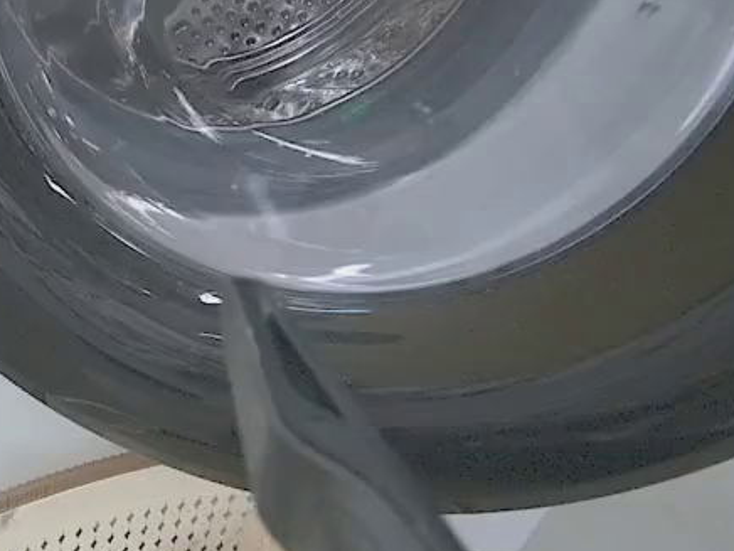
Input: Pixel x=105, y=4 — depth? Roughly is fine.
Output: I'd say 17 in.
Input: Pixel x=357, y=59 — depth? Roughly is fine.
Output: I'd say 19 in.
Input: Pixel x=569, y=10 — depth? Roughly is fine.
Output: I'd say 19 in.
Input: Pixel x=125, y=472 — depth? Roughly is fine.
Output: I'd say 20 in.
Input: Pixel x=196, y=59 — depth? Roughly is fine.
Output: I'd say 18 in.
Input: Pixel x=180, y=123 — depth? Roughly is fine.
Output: I'd say 19 in.
